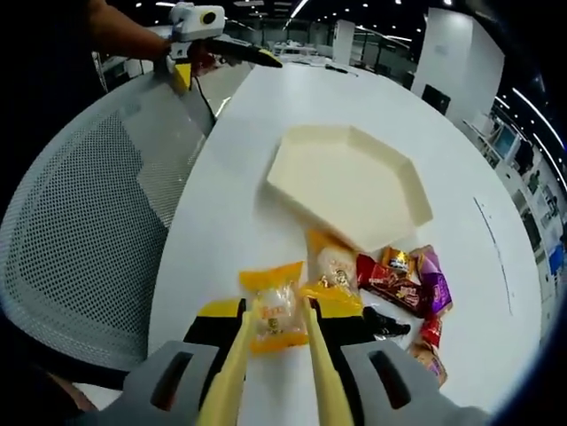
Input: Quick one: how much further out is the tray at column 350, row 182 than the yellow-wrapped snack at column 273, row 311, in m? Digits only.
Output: 0.107
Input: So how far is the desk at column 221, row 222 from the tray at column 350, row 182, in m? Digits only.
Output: 0.166
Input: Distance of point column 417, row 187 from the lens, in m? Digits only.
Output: 0.203
